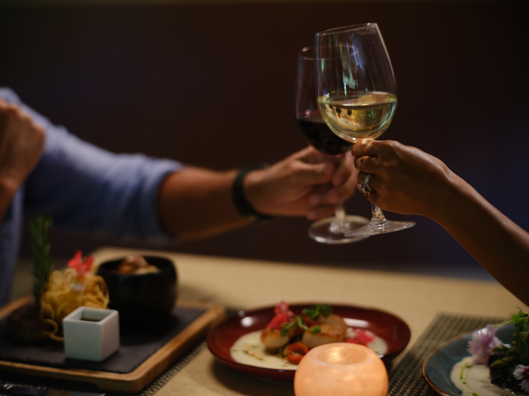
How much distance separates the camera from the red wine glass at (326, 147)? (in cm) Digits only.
93.3
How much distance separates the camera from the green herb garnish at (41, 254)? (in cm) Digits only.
90.6
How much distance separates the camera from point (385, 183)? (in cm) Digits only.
73.0
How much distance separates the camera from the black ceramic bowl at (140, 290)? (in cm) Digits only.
89.1
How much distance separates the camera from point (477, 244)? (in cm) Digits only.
70.1
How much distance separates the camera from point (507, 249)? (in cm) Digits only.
69.2
